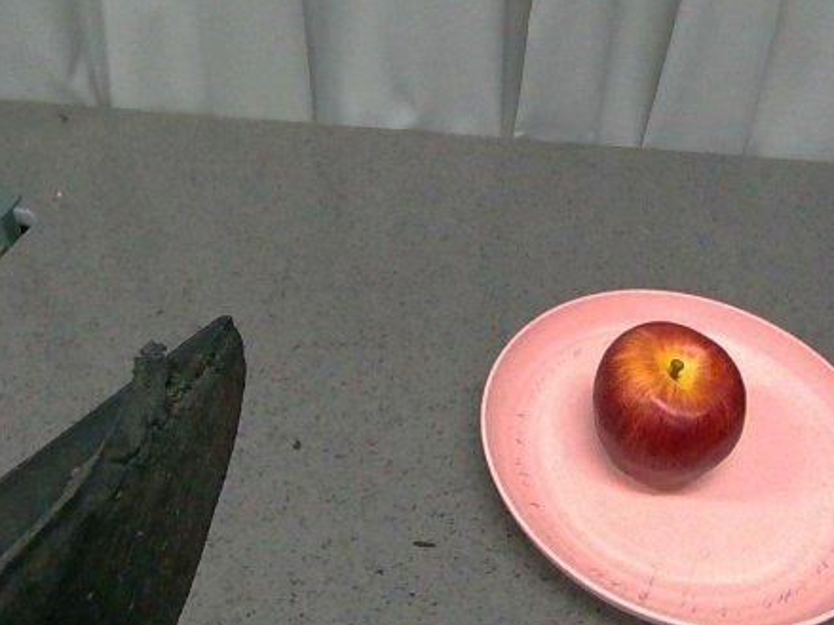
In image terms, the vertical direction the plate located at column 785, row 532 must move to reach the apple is up.
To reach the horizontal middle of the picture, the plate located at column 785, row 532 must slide left.
